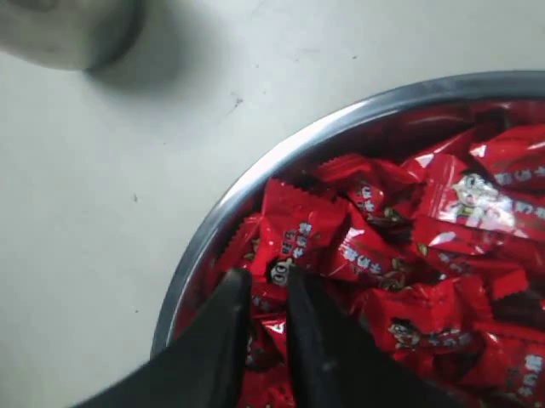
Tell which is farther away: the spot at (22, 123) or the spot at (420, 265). The spot at (22, 123).
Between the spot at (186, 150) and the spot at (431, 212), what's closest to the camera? The spot at (431, 212).
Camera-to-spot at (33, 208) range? Approx. 25.6 cm.
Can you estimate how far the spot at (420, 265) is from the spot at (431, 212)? Approx. 2.6 cm.
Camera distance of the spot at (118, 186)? Approx. 22.7 cm.
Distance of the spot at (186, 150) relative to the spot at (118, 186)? Approx. 4.8 cm.
